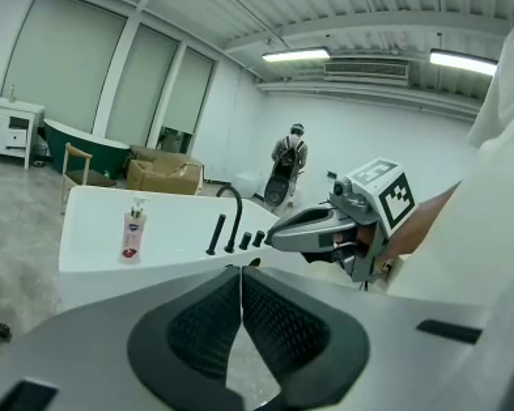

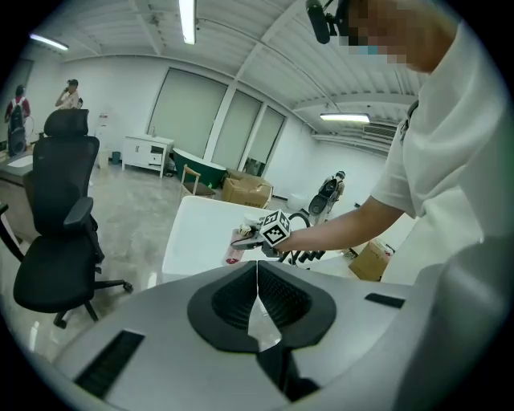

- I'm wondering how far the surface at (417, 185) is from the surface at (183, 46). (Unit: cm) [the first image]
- Roughly 496 centimetres
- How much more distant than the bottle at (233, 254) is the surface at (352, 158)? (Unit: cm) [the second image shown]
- Roughly 254 centimetres
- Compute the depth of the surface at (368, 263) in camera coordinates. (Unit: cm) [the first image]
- Roughly 24 centimetres
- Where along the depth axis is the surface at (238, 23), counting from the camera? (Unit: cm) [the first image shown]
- Roughly 244 centimetres
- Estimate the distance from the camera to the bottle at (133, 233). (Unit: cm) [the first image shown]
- Roughly 60 centimetres
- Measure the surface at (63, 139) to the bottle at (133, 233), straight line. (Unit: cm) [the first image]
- Roughly 262 centimetres
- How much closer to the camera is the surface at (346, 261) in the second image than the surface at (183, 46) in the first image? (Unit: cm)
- 75 centimetres
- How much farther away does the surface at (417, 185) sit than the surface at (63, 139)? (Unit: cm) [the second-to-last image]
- Roughly 99 centimetres
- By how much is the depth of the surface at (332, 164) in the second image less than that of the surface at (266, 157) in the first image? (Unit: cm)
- 113 centimetres
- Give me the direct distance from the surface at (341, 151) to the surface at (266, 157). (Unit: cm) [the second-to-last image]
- Roughly 181 centimetres
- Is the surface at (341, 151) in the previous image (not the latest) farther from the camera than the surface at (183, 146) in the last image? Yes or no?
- Yes
